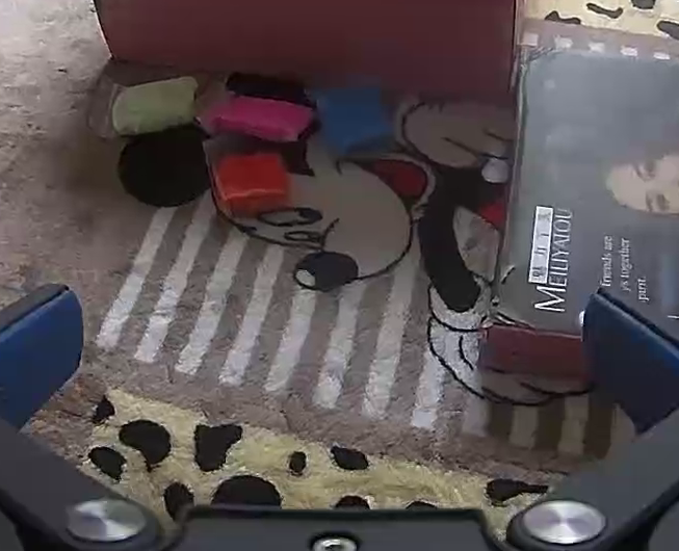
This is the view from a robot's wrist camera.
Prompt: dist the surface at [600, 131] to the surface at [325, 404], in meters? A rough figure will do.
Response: 0.20

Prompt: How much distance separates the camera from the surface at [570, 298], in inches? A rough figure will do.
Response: 13

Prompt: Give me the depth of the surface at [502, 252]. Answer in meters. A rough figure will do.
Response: 0.36

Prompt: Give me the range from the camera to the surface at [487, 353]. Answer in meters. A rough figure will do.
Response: 0.35

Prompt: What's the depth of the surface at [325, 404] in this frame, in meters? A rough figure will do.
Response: 0.36

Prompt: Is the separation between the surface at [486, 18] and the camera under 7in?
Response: no

